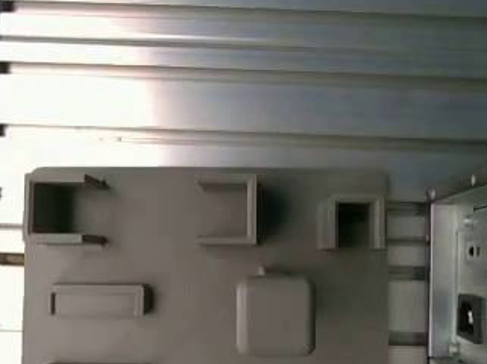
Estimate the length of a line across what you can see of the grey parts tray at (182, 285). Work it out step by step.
Actual size ≈ 21.8 cm
Edge pixels: (23, 338), (387, 338)
Size in the image = 387 - 23 = 364 px
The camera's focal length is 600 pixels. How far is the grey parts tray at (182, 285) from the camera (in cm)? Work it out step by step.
Distance from the camera = focal length × actual size / size in the image = 600 × 21.8 / 364 = 35.9 cm
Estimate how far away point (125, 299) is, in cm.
34.8
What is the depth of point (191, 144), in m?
0.373
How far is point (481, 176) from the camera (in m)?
0.273
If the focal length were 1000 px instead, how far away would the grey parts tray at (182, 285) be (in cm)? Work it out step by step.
Distance from the camera = focal length × actual size / size in the image = 1000 × 21.8 / 364 = 59.9 cm
